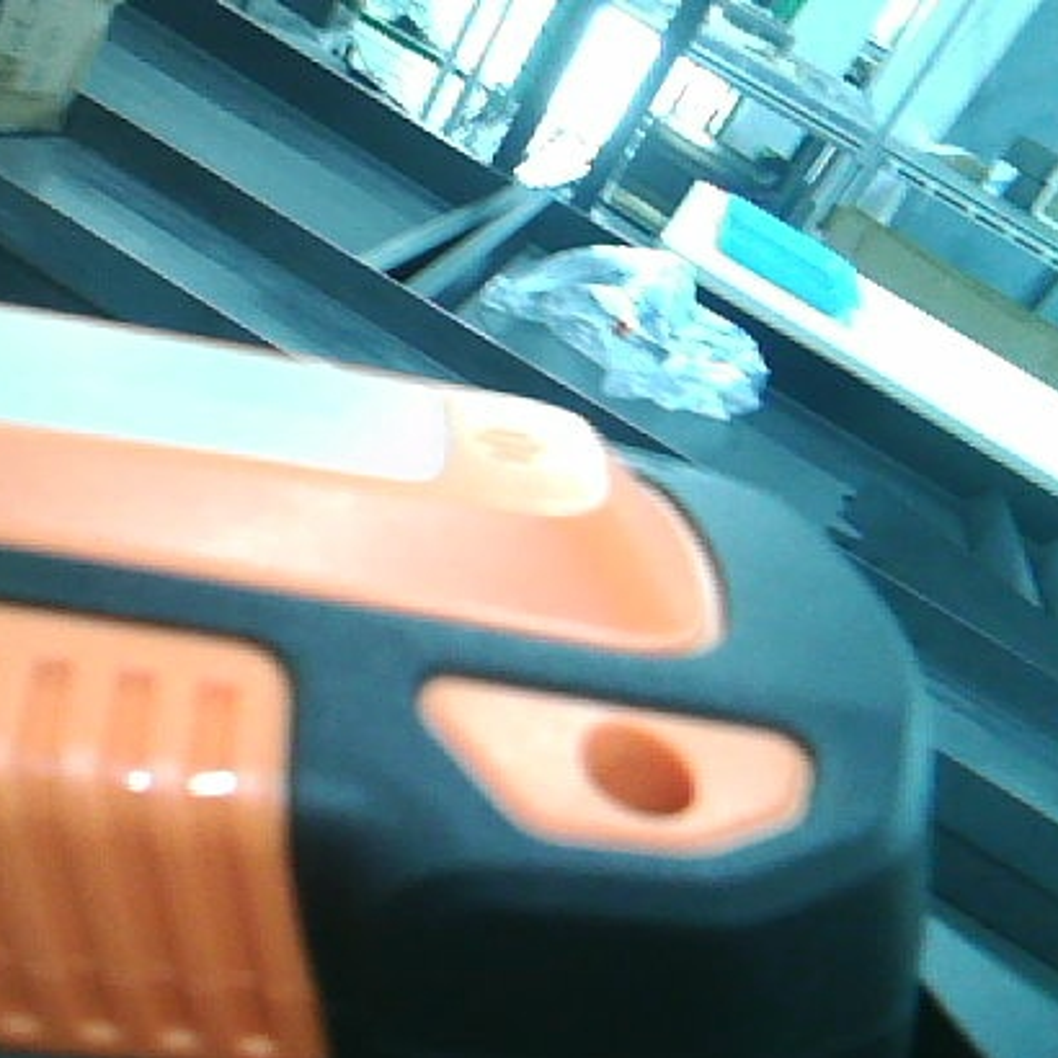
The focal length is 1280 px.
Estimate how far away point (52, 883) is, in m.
0.061
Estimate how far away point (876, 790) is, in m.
0.062
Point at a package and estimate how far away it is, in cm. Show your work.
Location: (620, 303)
Opposite edges: (548, 258), (753, 407)
Apparent size = √((753 - 548)² + (407 - 258)²) = 253 px
Physical size ≈ 28.9 cm
Depth = focal length × physical size / apparent size = 1280 × 28.9 / 253 = 146.2 cm
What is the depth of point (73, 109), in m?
1.016
